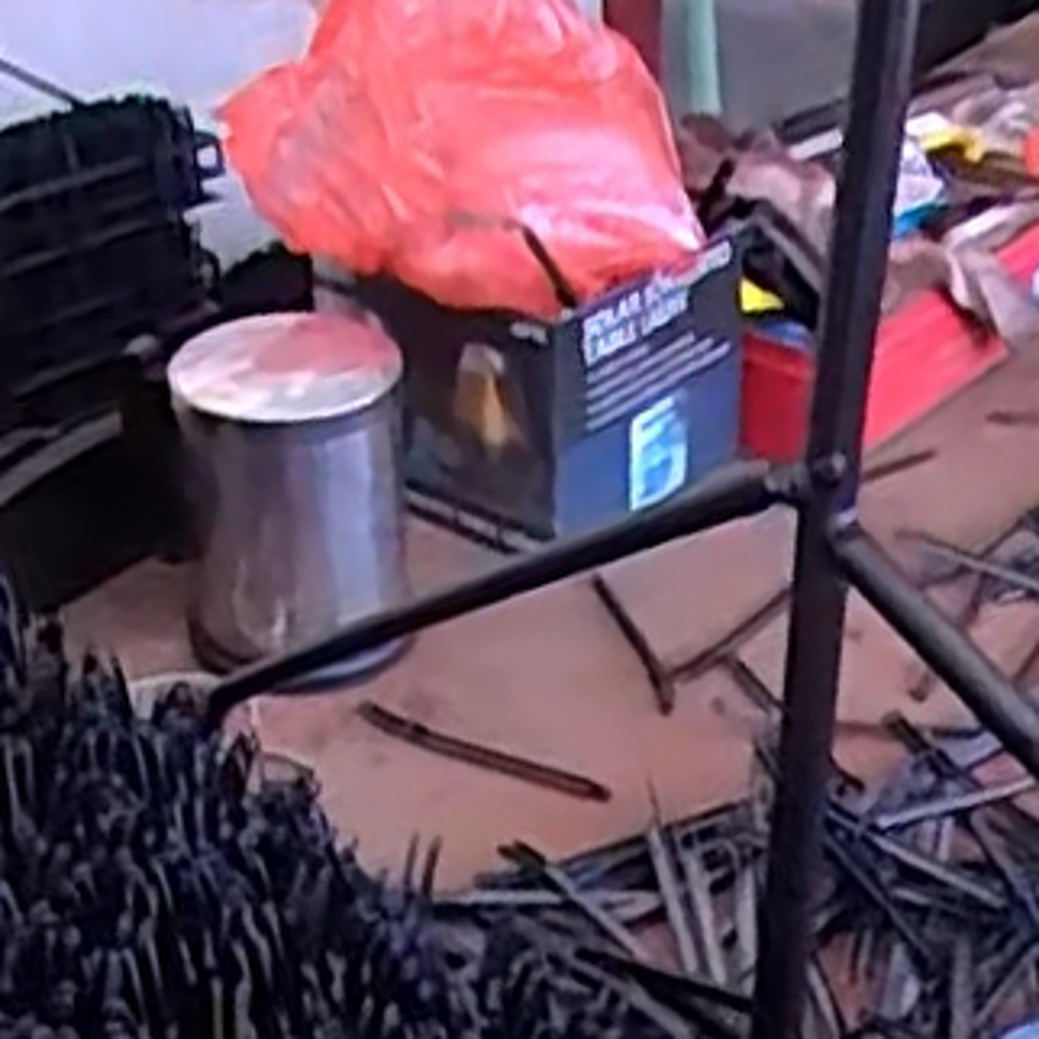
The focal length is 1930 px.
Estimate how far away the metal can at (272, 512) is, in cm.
69.2
